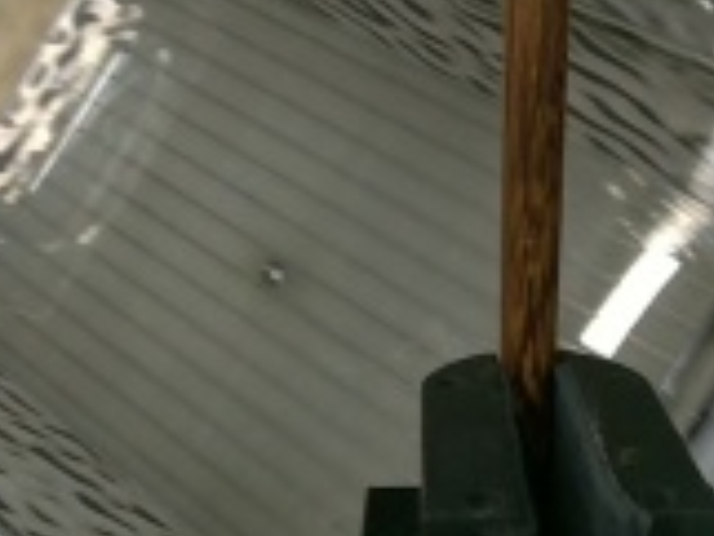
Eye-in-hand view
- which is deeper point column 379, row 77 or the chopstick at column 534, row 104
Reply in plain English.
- Between the chopstick at column 534, row 104 and point column 379, row 77, the one that lies farther from the camera is point column 379, row 77.
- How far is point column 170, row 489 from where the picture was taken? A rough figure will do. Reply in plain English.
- The camera sees point column 170, row 489 at a depth of 282 millimetres.
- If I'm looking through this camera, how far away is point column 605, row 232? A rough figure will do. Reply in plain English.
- In this image, the depth of point column 605, row 232 is roughly 250 millimetres.
